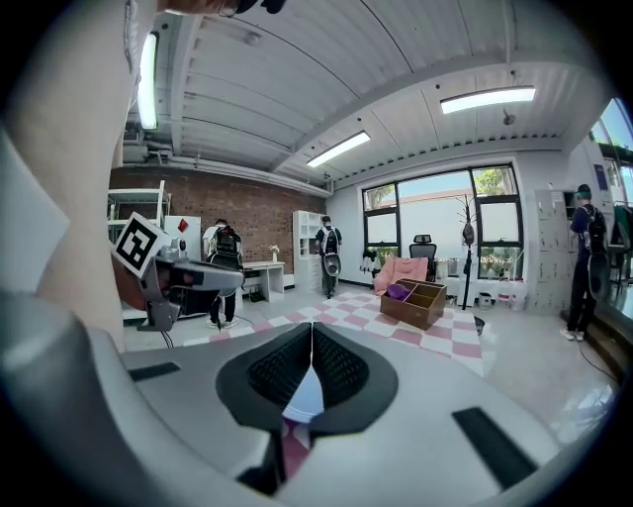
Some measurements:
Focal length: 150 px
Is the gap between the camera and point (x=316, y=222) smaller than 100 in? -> No.
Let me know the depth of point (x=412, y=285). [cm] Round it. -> Approximately 51 cm.
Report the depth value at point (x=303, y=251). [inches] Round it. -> Approximately 145 in.
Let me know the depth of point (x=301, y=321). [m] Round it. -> Approximately 0.50 m.
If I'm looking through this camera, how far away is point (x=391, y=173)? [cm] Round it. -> Approximately 301 cm.
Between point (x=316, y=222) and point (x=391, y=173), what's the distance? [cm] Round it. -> Approximately 217 cm.
